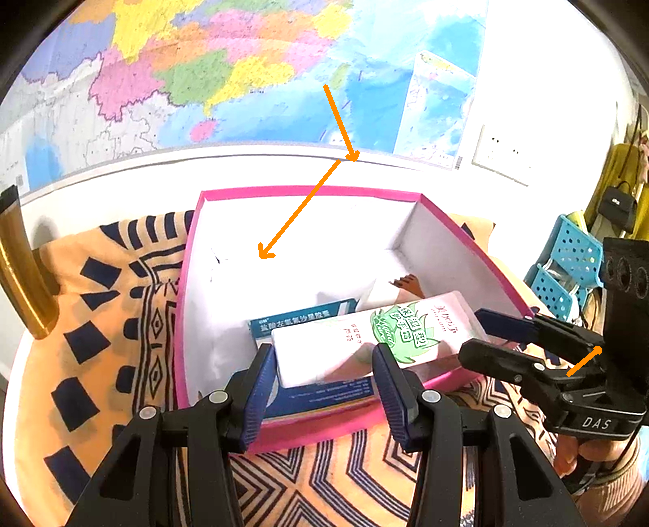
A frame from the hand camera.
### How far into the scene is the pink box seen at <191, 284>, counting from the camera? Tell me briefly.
The depth is 16.8 cm.

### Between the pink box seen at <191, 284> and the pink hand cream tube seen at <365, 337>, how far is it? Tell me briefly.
About 13.1 cm.

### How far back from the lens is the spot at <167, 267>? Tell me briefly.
29.7 cm from the camera.

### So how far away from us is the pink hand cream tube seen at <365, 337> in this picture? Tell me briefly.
Roughly 13.0 cm.

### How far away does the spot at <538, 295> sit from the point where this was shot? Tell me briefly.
Roughly 69.2 cm.

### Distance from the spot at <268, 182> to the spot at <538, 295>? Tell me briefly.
Best guess: 97.5 cm.

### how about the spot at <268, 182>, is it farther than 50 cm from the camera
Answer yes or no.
no

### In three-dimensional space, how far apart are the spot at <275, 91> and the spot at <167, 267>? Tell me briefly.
Somewhere around 27.4 cm.

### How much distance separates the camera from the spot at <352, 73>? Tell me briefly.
Around 23.8 cm.

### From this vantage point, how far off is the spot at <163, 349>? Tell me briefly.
Its depth is about 21.4 cm.

